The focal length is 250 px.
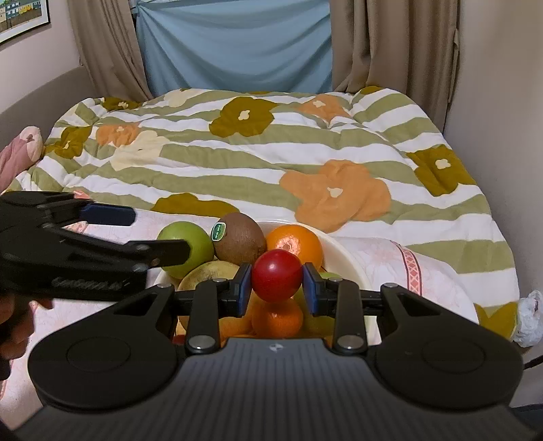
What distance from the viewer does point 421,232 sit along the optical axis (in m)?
0.490

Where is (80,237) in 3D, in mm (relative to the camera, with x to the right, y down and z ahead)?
(-103, 15, 104)

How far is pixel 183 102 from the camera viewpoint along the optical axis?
1.063m

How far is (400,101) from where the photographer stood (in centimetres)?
82.9

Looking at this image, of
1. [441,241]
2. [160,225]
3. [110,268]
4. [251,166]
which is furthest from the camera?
[251,166]

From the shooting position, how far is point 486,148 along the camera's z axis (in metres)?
0.727

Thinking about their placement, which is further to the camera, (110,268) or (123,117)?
(123,117)

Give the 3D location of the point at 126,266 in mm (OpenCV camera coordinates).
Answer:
(-73, 27, 107)

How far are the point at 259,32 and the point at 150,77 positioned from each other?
76.5 centimetres

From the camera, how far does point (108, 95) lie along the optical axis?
128.4cm

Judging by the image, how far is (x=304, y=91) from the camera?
1.319 meters

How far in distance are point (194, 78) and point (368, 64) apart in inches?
39.46

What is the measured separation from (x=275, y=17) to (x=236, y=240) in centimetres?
133.4

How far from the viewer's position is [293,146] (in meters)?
0.725

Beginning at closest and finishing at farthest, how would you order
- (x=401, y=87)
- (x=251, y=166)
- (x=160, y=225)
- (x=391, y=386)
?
(x=391, y=386) → (x=160, y=225) → (x=251, y=166) → (x=401, y=87)

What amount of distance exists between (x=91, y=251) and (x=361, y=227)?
527mm

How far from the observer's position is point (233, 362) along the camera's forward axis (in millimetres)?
50

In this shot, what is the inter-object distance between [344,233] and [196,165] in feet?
1.574

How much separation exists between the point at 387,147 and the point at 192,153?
1.965 ft

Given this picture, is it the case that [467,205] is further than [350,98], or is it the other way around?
[350,98]

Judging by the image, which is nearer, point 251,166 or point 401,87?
point 251,166

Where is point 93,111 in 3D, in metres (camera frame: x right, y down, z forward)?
(-0.972, -0.531, 1.024)

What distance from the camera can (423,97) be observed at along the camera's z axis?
3.411ft
